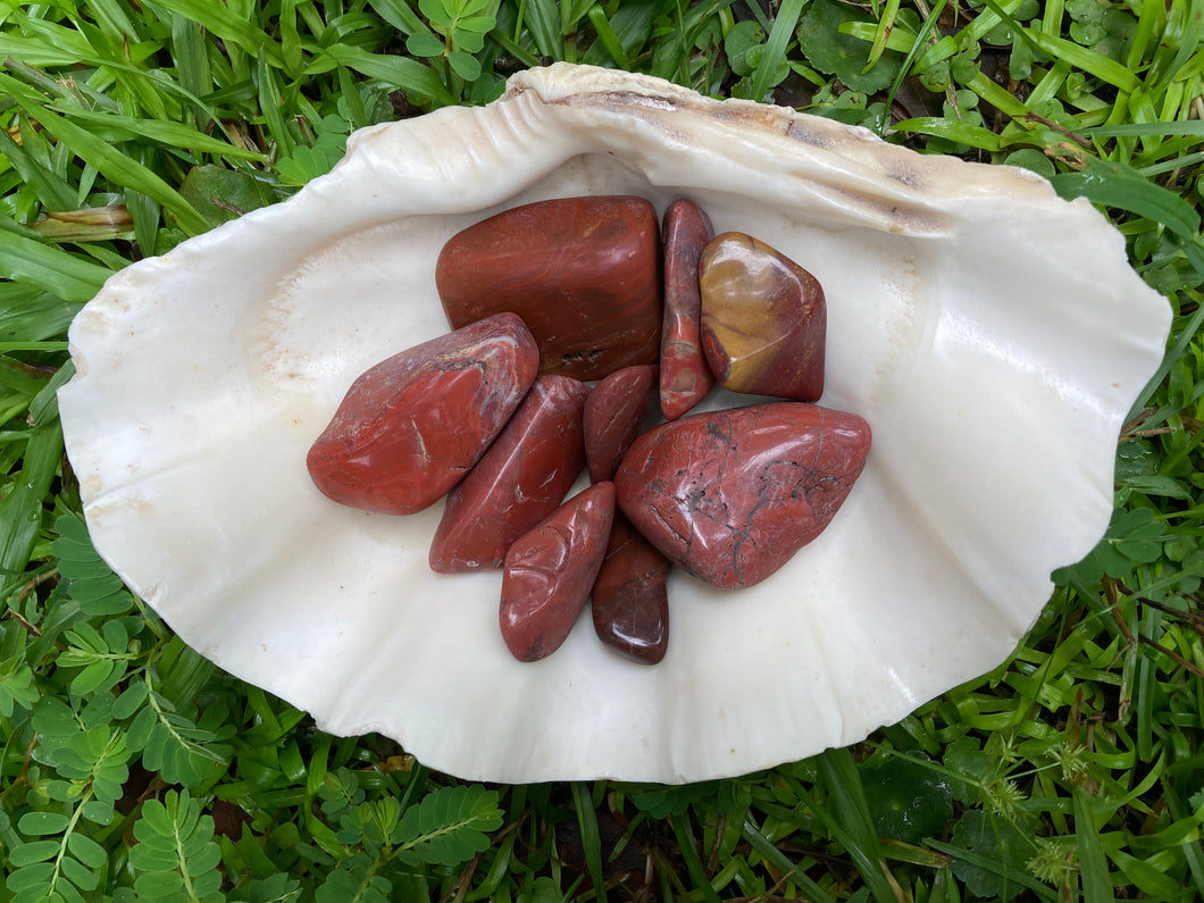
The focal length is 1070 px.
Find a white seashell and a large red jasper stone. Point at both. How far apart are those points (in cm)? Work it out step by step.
White seashell: at (743, 670), depth ≈ 19.2 cm
Large red jasper stone: at (742, 486), depth ≈ 18.1 cm
Difference in the image plane ≈ 3.4 cm
Depth difference = 19.2 - 18.1 = 1.1 cm
Distance = √(difference in the image plane² + depth difference²) = √(3.4² + 1.1²) = 3.6 cm
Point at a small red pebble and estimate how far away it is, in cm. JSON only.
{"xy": [424, 417], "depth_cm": 18.2}
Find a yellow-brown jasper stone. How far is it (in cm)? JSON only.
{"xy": [761, 319], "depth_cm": 17.6}
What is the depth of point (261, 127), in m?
0.22
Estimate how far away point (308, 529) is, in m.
0.20
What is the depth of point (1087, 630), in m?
0.21
